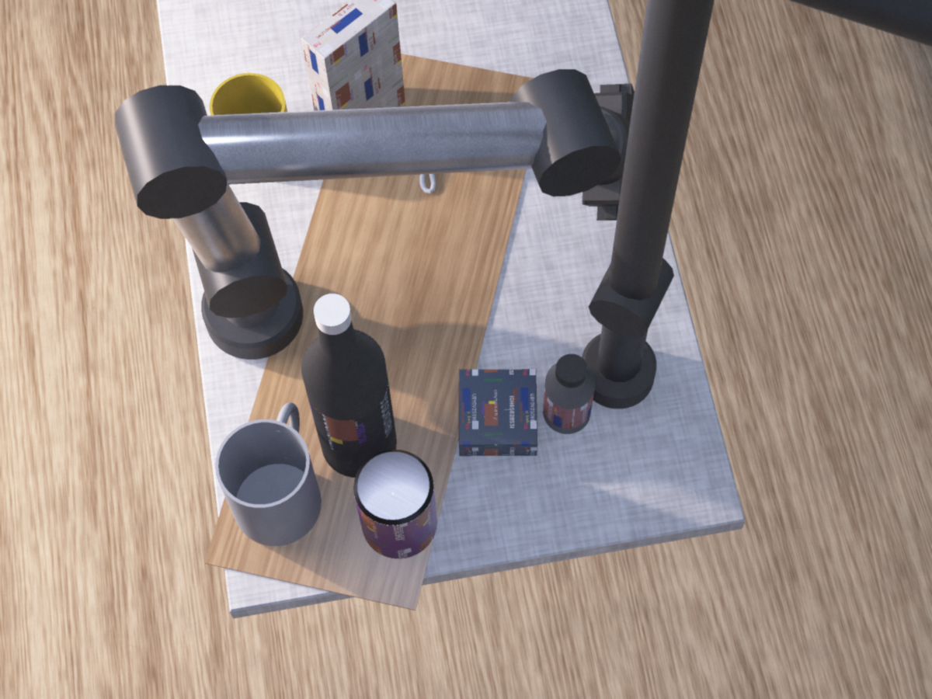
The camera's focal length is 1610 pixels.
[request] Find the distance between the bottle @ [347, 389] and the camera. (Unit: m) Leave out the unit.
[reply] 1.42
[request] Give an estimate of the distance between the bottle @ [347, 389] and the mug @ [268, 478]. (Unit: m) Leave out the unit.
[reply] 0.22
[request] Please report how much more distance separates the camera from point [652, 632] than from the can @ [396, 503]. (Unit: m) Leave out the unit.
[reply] 0.90
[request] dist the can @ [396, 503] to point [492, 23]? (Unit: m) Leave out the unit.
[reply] 0.63
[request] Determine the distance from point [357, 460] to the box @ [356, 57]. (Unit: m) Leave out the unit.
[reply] 0.41
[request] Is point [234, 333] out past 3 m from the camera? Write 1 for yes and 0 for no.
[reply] 0
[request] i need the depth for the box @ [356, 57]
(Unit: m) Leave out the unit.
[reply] 1.63
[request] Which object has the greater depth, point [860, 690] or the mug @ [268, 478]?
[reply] point [860, 690]
